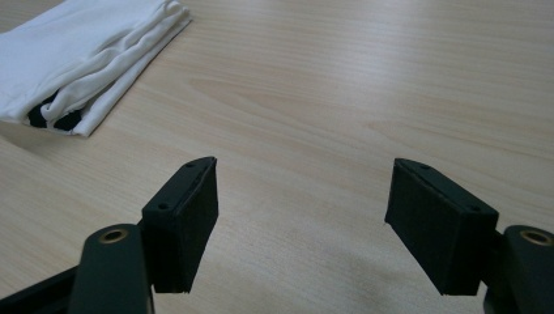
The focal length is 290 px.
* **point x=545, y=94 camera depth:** 0.186 m
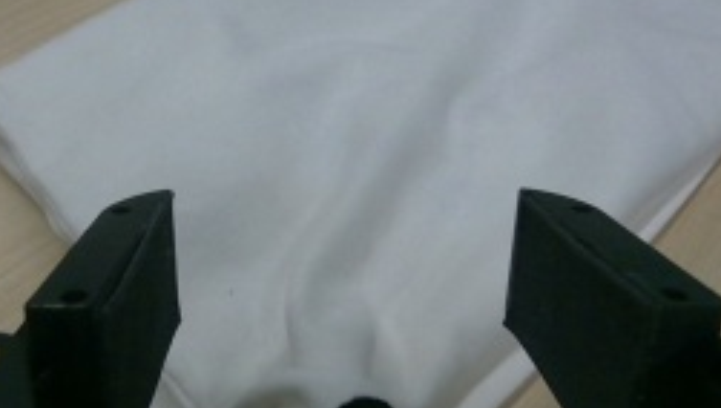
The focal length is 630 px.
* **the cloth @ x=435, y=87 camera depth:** 0.189 m
